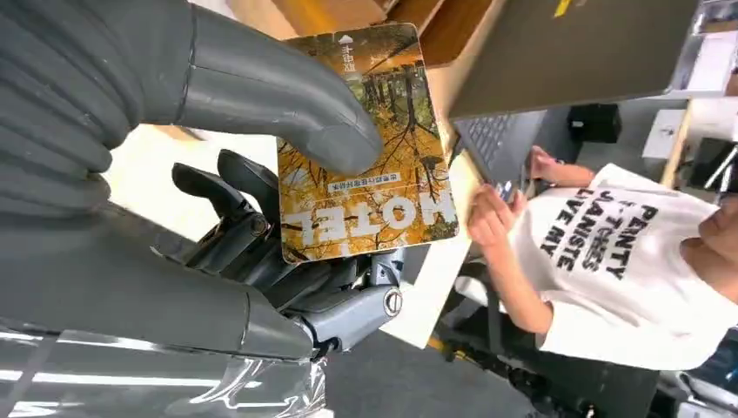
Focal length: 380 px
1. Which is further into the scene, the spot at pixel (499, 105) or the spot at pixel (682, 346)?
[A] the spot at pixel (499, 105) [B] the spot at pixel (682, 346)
B
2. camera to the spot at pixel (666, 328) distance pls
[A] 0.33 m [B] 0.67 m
B
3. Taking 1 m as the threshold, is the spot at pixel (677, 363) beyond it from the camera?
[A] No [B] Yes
A
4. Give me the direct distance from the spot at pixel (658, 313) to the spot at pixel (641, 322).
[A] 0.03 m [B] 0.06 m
A
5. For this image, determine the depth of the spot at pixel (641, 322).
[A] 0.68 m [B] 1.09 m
A
